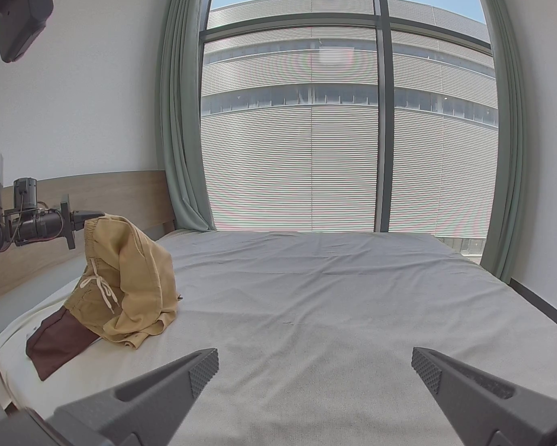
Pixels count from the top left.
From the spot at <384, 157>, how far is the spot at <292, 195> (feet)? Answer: It comes to 2.3 ft.
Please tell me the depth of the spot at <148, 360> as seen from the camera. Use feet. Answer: I'd estimate 1.3 ft.
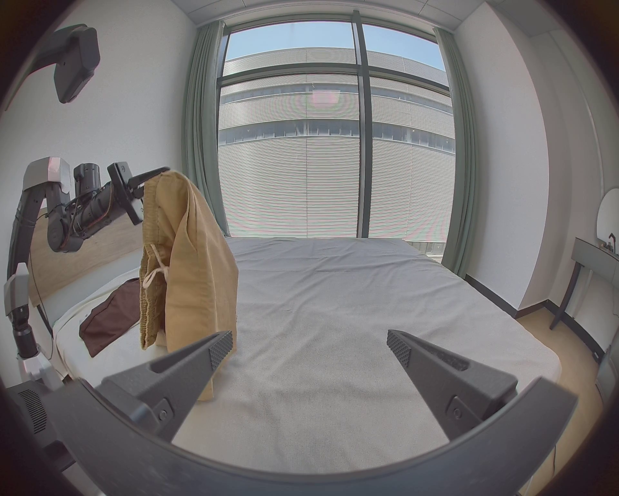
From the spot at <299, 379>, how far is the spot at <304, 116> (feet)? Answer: It comes to 5.8 ft.
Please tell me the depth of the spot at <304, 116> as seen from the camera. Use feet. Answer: I'd estimate 4.2 ft.
